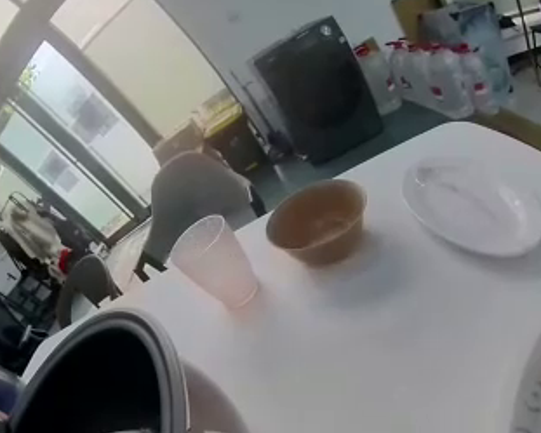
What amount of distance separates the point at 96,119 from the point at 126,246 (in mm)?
1626

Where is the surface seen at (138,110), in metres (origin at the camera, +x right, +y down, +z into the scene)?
(-1.337, -1.247, 2.732)

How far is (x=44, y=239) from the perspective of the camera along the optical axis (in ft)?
8.660

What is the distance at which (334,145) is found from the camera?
2098mm

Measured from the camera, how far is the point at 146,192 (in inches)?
126.96

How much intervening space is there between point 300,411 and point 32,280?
4.688 metres

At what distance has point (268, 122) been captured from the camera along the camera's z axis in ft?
8.352

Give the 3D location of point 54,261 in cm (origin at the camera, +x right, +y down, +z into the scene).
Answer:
(-293.3, 45.4, 284.1)

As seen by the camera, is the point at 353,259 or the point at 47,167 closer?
the point at 353,259

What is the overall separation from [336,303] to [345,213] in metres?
0.115

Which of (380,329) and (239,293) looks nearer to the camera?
(380,329)

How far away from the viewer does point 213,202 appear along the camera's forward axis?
3.442 feet

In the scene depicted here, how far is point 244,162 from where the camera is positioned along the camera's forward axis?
2638 mm

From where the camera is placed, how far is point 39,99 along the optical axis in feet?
7.692

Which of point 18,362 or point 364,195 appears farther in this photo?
point 18,362

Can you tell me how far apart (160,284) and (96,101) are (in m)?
3.039

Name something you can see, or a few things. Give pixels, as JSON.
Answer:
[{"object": "plate", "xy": [474, 209]}]

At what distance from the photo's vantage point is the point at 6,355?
110.2 centimetres
